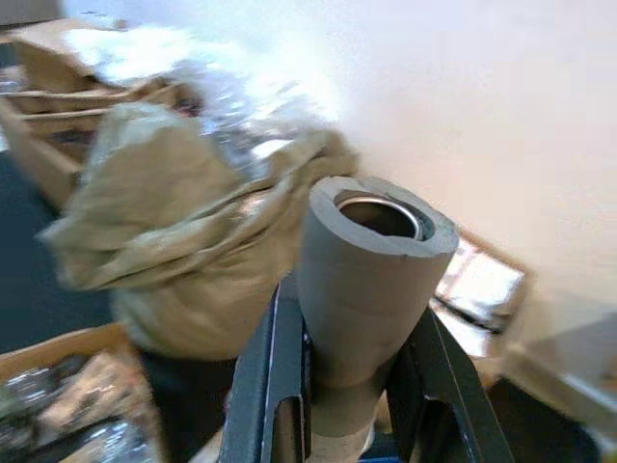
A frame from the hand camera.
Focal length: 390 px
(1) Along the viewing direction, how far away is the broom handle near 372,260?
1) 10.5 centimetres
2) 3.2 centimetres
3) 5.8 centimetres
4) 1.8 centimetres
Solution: 3
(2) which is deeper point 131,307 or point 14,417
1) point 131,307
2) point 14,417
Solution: 1
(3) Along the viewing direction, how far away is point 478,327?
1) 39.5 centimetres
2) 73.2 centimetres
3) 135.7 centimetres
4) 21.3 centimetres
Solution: 2
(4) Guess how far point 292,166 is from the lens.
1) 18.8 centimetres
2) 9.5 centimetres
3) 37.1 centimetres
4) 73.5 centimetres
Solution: 4
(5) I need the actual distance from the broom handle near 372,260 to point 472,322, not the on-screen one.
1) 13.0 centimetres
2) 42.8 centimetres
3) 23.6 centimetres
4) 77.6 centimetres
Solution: 4
